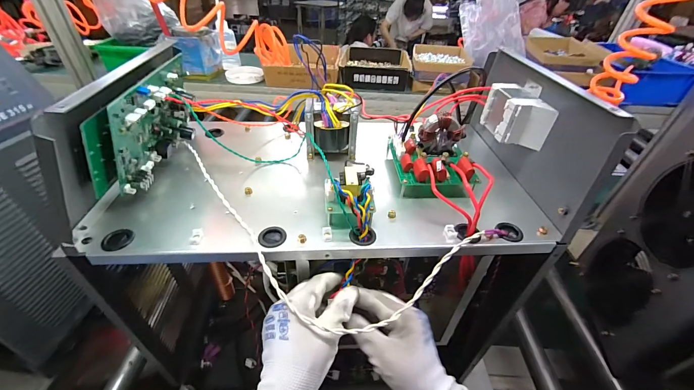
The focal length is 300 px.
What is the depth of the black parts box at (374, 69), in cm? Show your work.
Opposite edges: (337, 66), (411, 71)
Physical span ≈ 20.8 cm
Span in pixels = √((411 - 337)² + (71 - 66)²) = 74 px
Distance from the camera = focal length × physical span / span in pixels = 300 × 20.8 / 74 = 84.3 cm
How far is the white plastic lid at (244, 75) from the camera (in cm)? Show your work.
Opposite edges: (224, 75), (263, 75)
Physical span ≈ 10.5 cm
Span in pixels = 263 - 224 = 39 px
Distance from the camera = focal length × physical span / span in pixels = 300 × 10.5 / 39 = 80.8 cm
